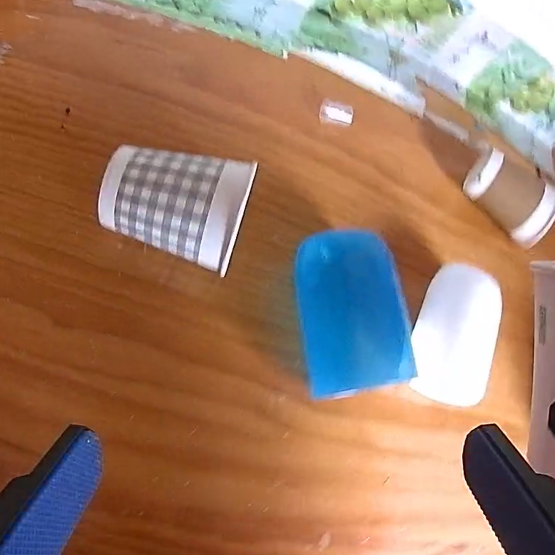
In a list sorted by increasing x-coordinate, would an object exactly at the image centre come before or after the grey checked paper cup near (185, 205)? After
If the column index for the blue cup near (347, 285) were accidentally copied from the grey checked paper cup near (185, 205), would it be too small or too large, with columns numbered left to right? Too small
